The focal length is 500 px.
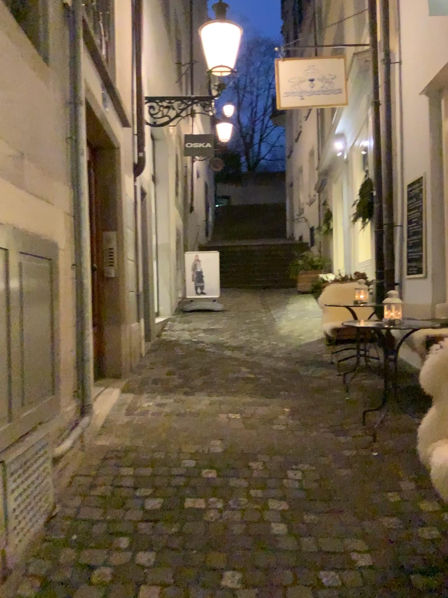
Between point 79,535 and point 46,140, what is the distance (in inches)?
70.7

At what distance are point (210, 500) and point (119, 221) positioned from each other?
281 centimetres

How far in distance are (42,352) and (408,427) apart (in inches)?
94.7

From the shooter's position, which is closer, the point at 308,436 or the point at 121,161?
the point at 308,436

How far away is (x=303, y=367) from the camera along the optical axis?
4961 mm

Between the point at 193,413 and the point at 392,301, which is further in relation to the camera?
the point at 193,413

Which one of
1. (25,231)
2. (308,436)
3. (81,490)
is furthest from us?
(308,436)

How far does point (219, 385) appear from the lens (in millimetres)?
4363

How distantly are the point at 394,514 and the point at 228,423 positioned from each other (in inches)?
53.9

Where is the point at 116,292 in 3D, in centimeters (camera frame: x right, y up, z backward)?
(-97, 0, -452)

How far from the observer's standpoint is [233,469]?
2.74 metres

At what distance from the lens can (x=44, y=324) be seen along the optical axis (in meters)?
2.30

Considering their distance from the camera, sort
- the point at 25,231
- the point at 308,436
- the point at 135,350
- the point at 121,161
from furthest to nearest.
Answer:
the point at 135,350, the point at 121,161, the point at 308,436, the point at 25,231

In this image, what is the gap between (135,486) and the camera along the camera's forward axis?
99.5 inches

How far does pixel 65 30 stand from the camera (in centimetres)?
278

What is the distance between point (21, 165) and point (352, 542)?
2.11 m

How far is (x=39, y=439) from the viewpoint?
7.00ft

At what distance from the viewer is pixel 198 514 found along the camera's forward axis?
7.52 feet

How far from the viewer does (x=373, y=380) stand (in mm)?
4336

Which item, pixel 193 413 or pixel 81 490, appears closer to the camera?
pixel 81 490

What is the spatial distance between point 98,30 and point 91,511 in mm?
3490

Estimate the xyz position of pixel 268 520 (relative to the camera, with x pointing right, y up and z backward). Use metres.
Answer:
(0.21, -1.04, -2.25)

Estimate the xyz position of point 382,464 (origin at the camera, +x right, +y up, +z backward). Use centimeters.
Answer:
(91, -98, -283)
